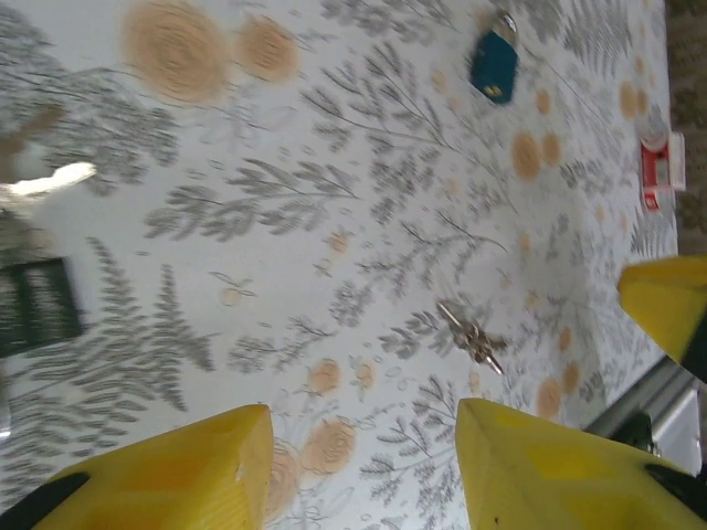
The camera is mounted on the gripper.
**Looking at this photo, what's the depth of pixel x=165, y=224? Round it. Tell me briefly.**
17 cm or so.

**Looking at this photo, what's the depth of pixel x=198, y=392? Round it. Tell me briefly.**
18 cm or so.

**Looking at this photo, what's the depth of pixel x=498, y=456? Round it. Tell me briefly.**
7 cm or so.

**Looking at this photo, what's the depth of pixel x=250, y=508? Round it. Tell me briefly.**
8 cm or so.

**Looking at this photo, what's the depth of pixel x=586, y=351? Round it. Tell me briefly.**
40 cm or so.

**Looking at this photo, what's the depth of pixel x=70, y=354? Round it. Tell me briefly.**
15 cm or so.

**Please tell me the depth of pixel x=475, y=278 as seen from the camera. Round it. Answer in a sentence.**
It's 30 cm away.

**Please estimate how far pixel x=165, y=224 lies from pixel x=70, y=354. Round it. Tell me briefly.**
Approximately 6 cm.

